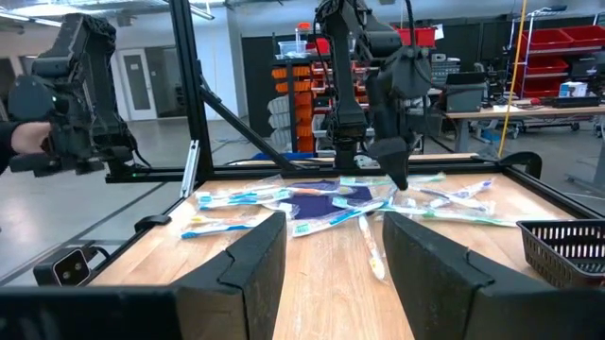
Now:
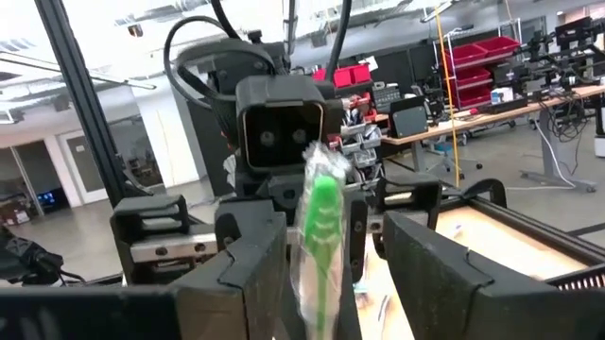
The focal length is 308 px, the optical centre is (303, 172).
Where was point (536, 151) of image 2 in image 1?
[592, 160]
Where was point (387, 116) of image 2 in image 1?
[440, 91]
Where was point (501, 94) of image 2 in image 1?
[572, 89]
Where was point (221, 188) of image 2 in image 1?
[261, 129]
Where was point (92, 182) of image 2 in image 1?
[139, 101]
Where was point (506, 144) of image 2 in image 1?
[560, 146]
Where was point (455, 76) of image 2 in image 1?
[526, 62]
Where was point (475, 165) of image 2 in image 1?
hidden
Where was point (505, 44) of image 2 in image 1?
[597, 36]
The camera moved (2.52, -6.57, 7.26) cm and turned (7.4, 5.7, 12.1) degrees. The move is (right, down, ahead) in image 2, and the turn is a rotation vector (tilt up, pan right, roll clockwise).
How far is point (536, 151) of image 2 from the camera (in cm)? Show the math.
In image 1: (592, 160)
Lens distortion: small
Without the rotation = (592, 160) rotated by (-7.4, -5.7, -12.1) degrees = (533, 147)
Parallax in y = 147 − 151 = -4 px, too small to triangulate
Estimated depth ≈ 362.7 cm
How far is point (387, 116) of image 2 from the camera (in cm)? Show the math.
In image 1: (440, 91)
Lens distortion: small
Without the rotation = (440, 91) rotated by (-7.4, -5.7, -12.1) degrees = (387, 112)
Parallax in y = 112 − 116 = -4 px, too small to triangulate
Estimated depth ≈ 236.7 cm
